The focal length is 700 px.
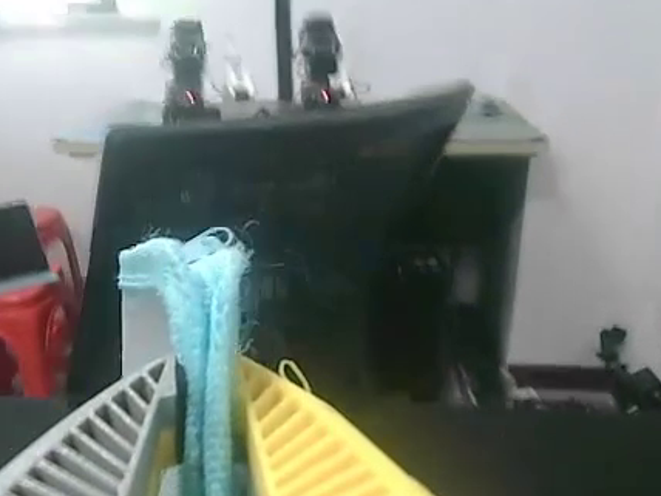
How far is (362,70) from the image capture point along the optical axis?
165.6cm

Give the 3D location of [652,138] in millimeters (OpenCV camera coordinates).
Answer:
(687, -234, 1590)

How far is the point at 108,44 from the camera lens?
179.5 centimetres

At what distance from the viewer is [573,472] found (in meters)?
0.54

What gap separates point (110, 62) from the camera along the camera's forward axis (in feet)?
5.93

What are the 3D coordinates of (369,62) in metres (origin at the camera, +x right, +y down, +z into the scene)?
(0.089, -0.427, 1.650)

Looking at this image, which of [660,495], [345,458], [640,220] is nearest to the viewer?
[345,458]

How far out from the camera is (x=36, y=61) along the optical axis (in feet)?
6.04

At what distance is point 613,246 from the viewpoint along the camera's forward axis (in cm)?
166.6

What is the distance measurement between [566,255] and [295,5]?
0.85 metres

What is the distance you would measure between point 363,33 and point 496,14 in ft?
0.95

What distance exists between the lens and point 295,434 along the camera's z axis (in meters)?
0.12

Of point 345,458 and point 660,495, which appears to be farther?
point 660,495

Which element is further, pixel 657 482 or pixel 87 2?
pixel 87 2

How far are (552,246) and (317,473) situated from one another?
1674 millimetres

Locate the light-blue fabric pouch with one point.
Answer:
(195,286)

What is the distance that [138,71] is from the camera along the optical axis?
180.3cm

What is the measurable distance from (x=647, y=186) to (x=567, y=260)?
23.1 centimetres
